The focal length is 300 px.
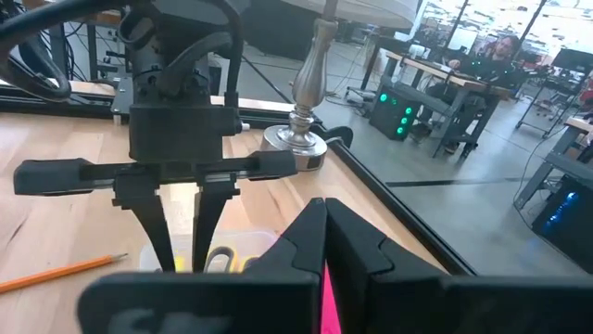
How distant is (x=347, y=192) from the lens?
52.7 cm

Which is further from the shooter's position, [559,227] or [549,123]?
[549,123]

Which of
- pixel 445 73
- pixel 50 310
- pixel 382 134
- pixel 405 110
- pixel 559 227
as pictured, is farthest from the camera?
pixel 382 134

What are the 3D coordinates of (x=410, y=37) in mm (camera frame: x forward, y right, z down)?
(3838, 1458, -1648)

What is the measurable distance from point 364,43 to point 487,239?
3.847 metres

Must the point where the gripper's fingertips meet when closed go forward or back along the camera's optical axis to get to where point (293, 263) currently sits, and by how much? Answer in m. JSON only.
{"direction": "back", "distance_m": 0.047}

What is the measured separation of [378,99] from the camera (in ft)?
11.948

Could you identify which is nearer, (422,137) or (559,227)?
(559,227)

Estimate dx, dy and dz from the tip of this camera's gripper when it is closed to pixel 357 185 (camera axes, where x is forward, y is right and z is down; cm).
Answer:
(45.0, 10.2, 1.7)

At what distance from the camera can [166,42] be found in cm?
18.1

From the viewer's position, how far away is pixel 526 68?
3508 mm

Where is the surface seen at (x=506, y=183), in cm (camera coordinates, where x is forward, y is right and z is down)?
(317.0, 223.3, 18.3)

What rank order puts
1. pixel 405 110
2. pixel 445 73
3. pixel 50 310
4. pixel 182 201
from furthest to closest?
pixel 405 110
pixel 445 73
pixel 182 201
pixel 50 310

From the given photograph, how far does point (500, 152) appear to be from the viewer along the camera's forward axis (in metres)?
4.013

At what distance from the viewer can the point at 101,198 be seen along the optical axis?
0.367 metres

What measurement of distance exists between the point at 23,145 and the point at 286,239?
1.701ft

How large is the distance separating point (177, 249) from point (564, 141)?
3.047 metres

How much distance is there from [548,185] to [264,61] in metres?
3.889

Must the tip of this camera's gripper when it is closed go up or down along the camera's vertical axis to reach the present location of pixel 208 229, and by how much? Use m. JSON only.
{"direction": "down", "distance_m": 0.030}

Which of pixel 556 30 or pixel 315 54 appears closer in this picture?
pixel 315 54

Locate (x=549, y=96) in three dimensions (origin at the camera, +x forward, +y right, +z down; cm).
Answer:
(377.1, 321.3, -87.4)

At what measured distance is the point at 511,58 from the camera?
3079 mm

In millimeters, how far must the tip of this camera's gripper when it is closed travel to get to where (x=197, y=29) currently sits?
134

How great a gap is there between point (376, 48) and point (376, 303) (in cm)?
469.5

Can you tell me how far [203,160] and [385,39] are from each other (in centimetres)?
449.2

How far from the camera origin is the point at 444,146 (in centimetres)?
348.9

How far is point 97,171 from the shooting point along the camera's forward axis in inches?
7.93
